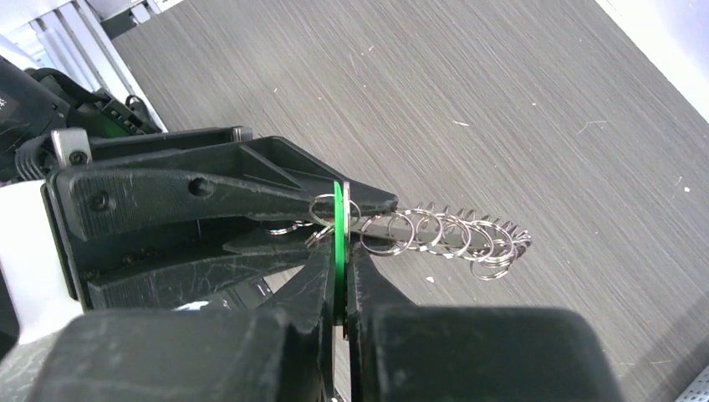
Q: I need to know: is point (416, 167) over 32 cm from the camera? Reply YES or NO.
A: YES
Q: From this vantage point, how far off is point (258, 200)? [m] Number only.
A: 0.145
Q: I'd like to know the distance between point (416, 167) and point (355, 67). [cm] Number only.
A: 18.7
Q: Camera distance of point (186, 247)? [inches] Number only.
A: 6.2
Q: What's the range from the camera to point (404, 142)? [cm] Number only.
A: 55.0
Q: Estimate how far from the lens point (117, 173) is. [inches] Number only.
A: 4.9
